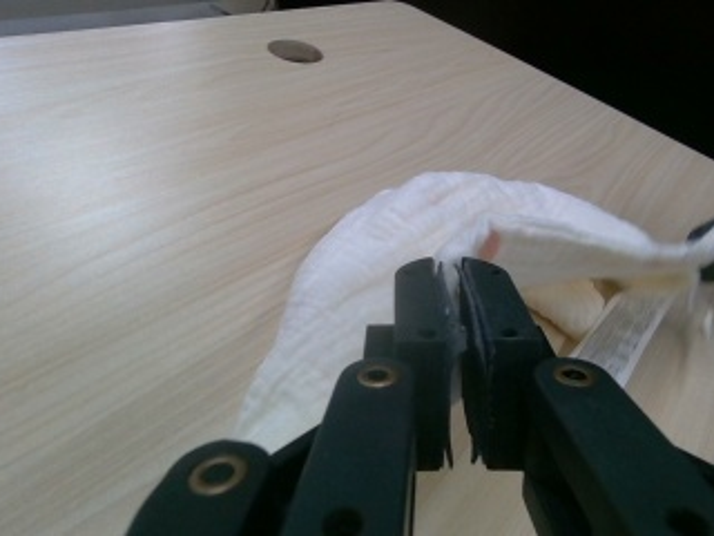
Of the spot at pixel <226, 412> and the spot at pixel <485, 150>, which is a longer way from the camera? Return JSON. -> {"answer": "spot at pixel <485, 150>"}
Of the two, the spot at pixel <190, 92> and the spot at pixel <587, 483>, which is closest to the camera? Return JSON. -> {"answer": "spot at pixel <587, 483>"}
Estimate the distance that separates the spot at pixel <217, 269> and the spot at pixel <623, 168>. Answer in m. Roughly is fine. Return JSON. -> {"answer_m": 0.35}
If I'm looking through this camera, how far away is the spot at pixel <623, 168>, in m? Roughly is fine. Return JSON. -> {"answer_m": 0.40}
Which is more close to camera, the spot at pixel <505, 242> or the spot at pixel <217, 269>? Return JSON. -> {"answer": "spot at pixel <505, 242>"}
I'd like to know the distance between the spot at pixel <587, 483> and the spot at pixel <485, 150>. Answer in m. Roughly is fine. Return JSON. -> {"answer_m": 0.35}
